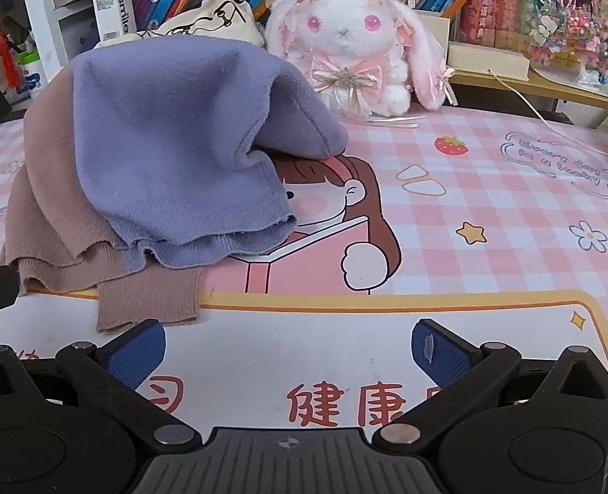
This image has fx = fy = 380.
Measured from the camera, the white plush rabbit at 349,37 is 35.6 cm away.
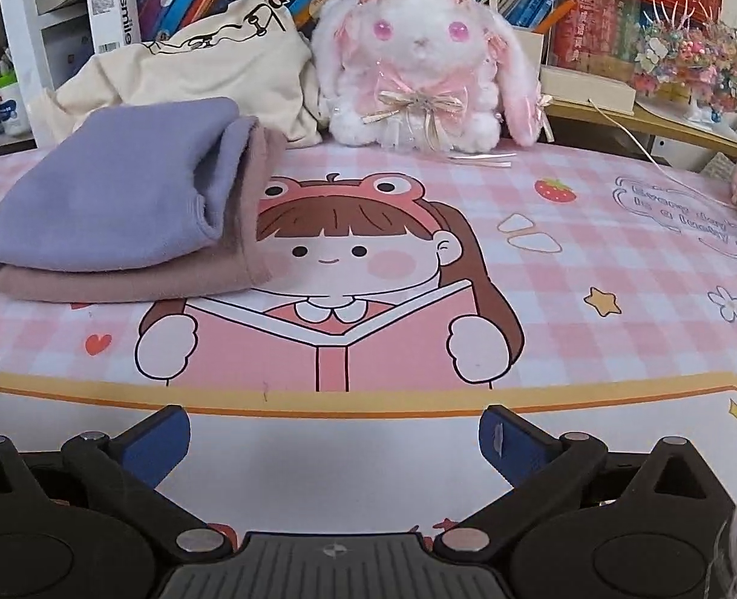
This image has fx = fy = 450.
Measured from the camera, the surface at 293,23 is 41.3 cm away.
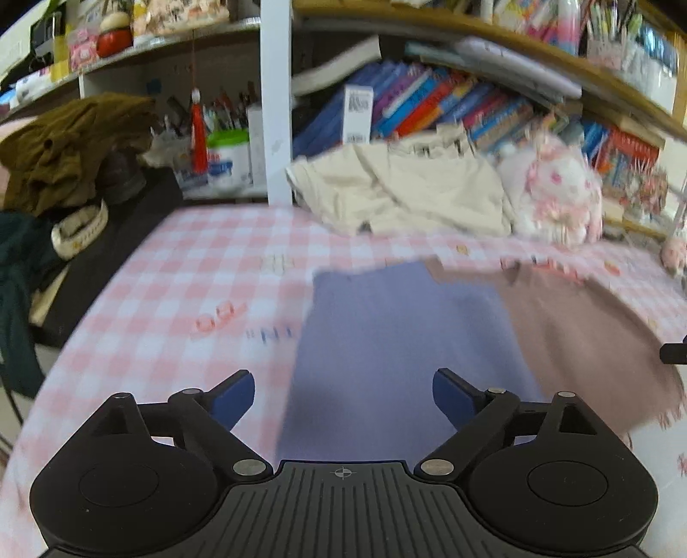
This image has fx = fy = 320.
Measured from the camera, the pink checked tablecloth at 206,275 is 33.7 cm away.
